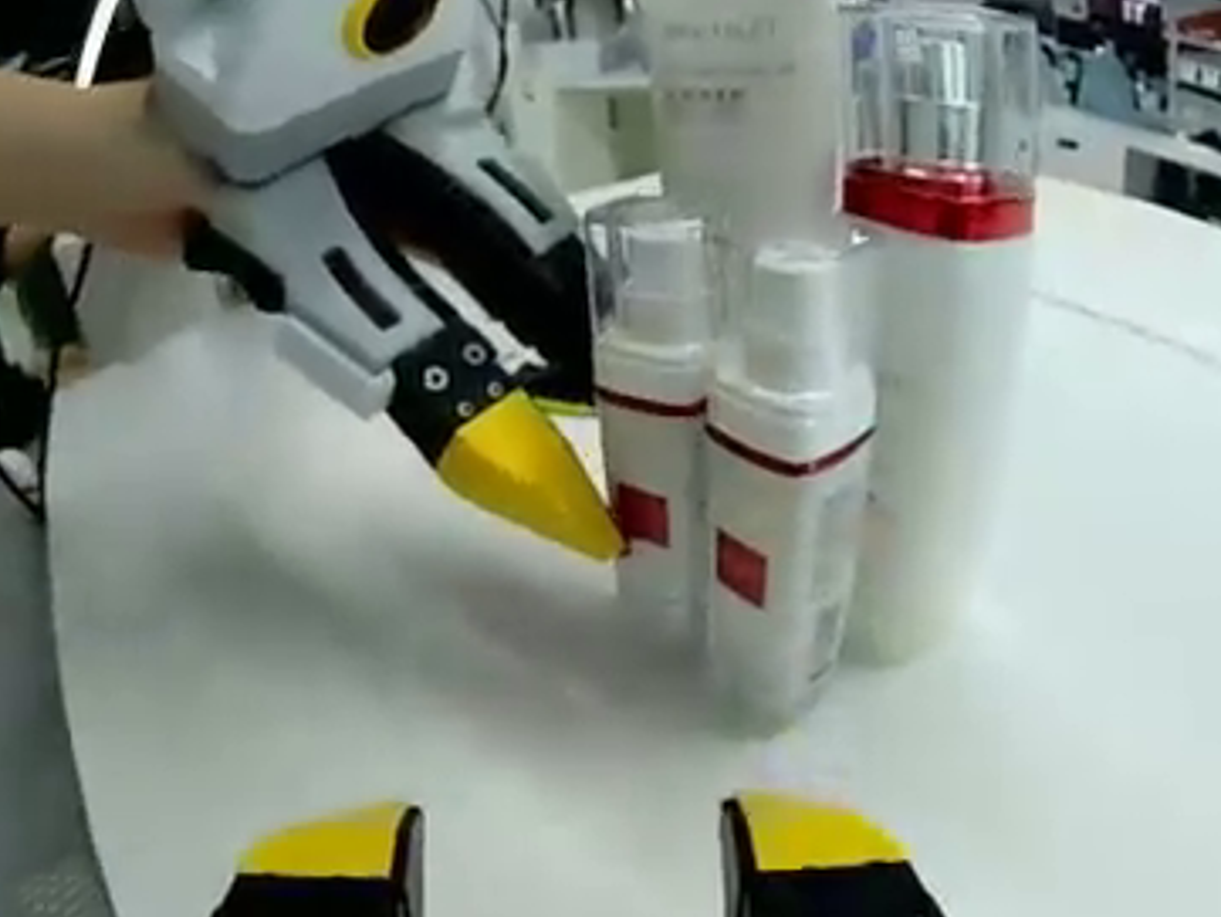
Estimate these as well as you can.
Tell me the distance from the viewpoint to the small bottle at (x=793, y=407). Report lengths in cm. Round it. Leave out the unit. 12
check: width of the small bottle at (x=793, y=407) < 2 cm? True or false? false
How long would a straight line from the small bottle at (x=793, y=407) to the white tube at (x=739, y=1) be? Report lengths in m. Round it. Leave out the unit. 0.10
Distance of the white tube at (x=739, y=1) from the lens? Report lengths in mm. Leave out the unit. 136
